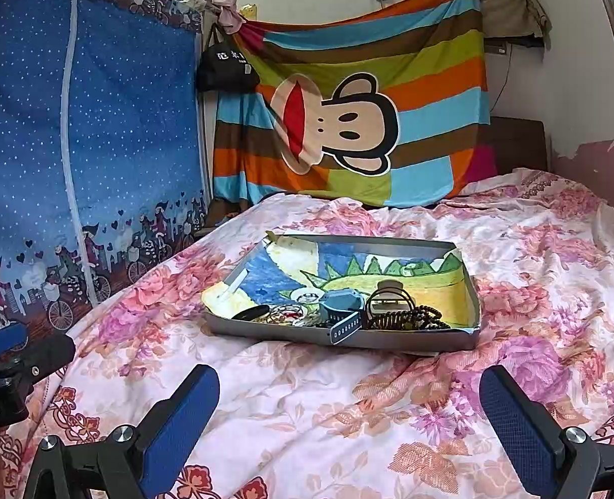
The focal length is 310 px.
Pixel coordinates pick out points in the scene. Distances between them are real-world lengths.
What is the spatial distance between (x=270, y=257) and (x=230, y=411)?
0.331 meters

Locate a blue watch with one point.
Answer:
(342,304)

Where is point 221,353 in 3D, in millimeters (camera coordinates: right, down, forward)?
(-108, 126, 358)

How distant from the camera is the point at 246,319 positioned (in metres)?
0.400

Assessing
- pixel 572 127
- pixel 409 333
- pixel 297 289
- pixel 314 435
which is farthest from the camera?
pixel 572 127

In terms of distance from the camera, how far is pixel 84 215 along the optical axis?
80.6 cm

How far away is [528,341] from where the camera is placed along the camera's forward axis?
26.9 centimetres

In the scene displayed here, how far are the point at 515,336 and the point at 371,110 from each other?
1551 mm

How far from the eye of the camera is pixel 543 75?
52.34 inches

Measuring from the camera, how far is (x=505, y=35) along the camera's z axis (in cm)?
128.5

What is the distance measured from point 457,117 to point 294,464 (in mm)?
1611

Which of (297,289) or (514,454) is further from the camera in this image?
(297,289)

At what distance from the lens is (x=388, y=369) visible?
0.320m

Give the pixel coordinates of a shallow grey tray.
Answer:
(395,340)

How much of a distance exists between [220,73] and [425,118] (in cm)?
105.6

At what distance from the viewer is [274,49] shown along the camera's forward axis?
154.1 centimetres

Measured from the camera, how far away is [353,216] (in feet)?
2.581

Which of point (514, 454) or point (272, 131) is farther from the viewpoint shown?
point (272, 131)

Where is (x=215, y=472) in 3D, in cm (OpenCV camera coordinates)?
(-7.1, 15.4, 17.0)
